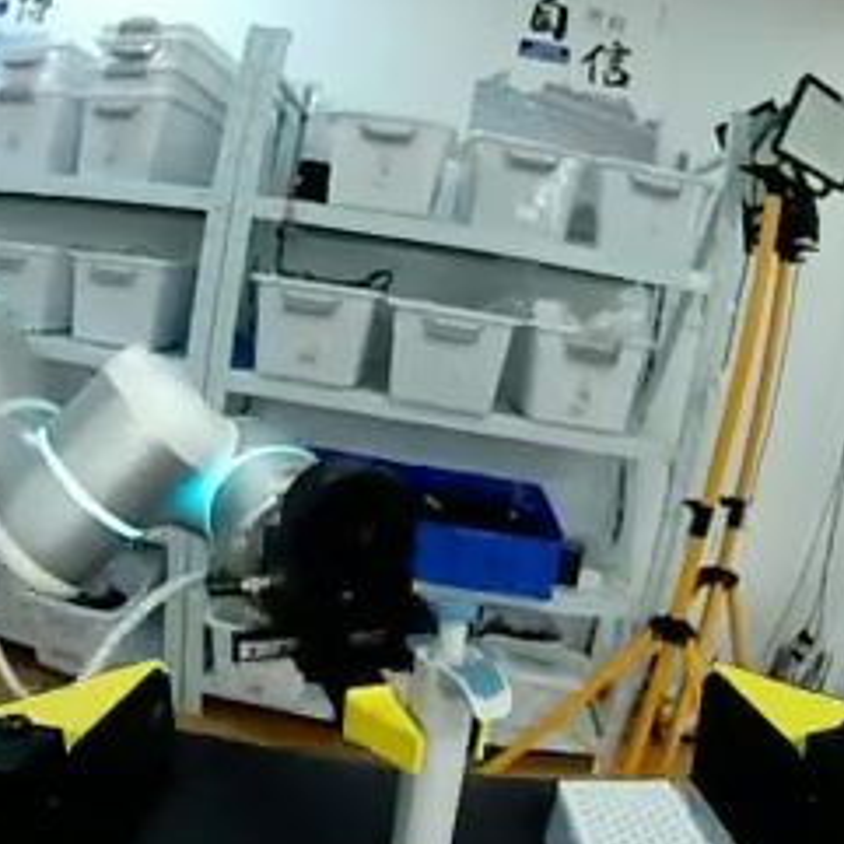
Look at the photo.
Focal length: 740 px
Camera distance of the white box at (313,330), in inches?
65.0 inches
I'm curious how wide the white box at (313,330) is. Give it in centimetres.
26.7 centimetres
